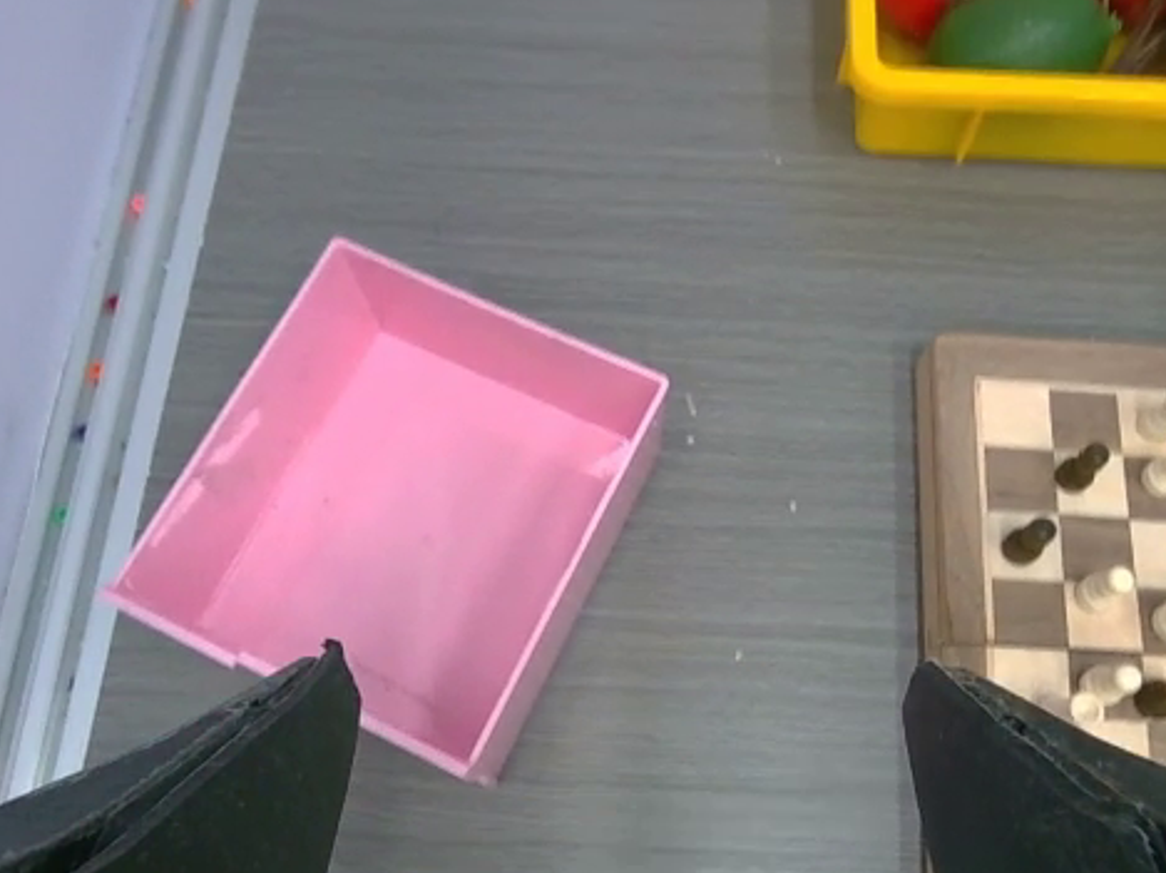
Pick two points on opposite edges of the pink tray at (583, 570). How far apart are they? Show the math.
Real span ~ 15.6 cm
Edge pixels: (325, 638), (490, 303)
Apparent span = sqrt((490 - 325)**2 + (638 - 303)**2) = 373 px
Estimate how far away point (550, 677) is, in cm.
41.2
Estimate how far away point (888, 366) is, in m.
0.459
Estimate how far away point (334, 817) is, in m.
0.139
